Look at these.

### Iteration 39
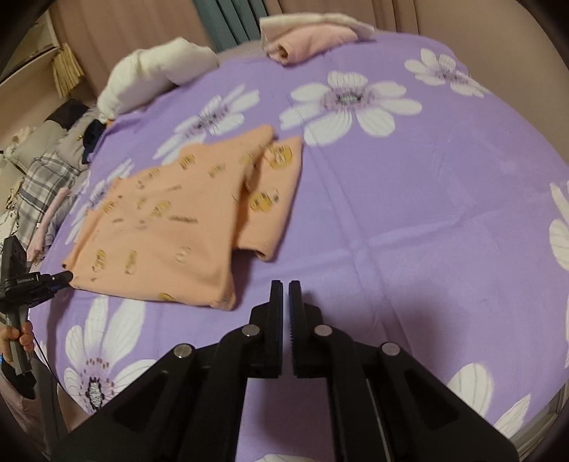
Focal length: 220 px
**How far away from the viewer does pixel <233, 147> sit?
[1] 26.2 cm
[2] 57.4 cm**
1

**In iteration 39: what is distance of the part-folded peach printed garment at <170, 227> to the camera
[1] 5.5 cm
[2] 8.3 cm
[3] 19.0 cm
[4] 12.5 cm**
3


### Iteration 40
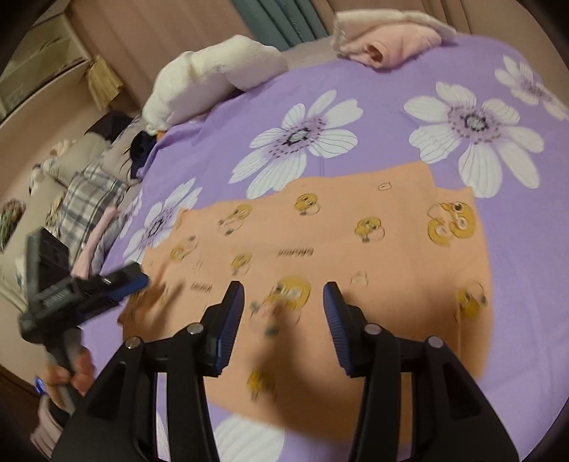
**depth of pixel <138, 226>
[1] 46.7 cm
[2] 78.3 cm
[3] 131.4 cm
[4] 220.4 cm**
1

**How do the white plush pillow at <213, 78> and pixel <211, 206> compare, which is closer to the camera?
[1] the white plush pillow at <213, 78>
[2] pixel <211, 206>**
2

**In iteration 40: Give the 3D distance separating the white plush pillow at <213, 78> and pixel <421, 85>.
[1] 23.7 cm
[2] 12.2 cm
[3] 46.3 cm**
3

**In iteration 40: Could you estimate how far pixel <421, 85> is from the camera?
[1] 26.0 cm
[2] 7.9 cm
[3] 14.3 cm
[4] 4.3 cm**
1

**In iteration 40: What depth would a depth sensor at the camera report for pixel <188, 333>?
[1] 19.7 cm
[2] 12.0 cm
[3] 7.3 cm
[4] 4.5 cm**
3

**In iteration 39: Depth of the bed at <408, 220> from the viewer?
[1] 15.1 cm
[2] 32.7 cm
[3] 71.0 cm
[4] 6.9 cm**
1

